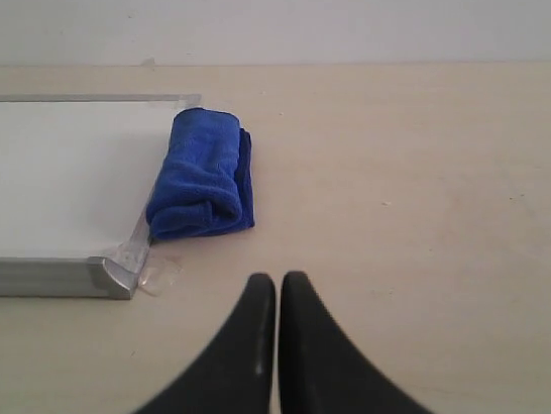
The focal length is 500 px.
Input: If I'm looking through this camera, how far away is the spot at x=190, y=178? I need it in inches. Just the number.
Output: 15.7
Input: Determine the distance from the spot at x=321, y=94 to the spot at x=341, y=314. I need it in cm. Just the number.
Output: 32.2
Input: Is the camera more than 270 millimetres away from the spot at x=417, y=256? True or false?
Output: true
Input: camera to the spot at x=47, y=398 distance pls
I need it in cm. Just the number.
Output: 29.6
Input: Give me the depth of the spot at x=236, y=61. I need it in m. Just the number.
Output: 0.652
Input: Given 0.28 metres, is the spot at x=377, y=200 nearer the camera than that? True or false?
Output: false
